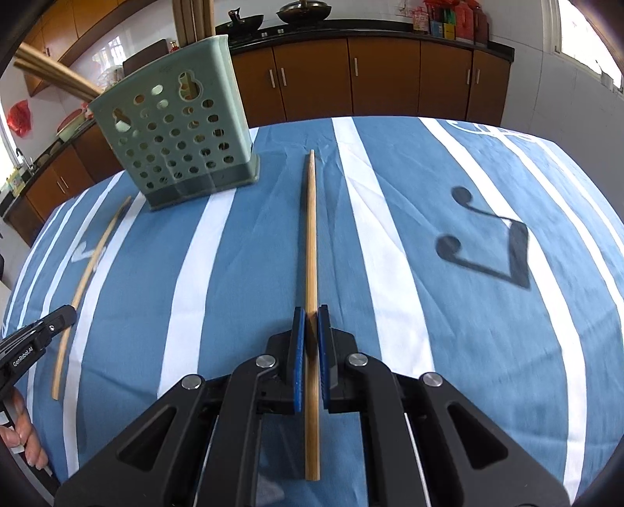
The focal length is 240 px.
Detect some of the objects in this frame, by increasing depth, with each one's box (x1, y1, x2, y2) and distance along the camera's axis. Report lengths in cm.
green plastic basket: [90, 35, 260, 209], 15.7 cm
brown wooden cabinet: [419, 42, 472, 120], 94.3 cm
brown wooden cabinet: [232, 48, 286, 127], 95.2 cm
brown wooden cabinet: [348, 37, 420, 116], 98.6 cm
brown wooden cabinet: [273, 39, 352, 121], 101.0 cm

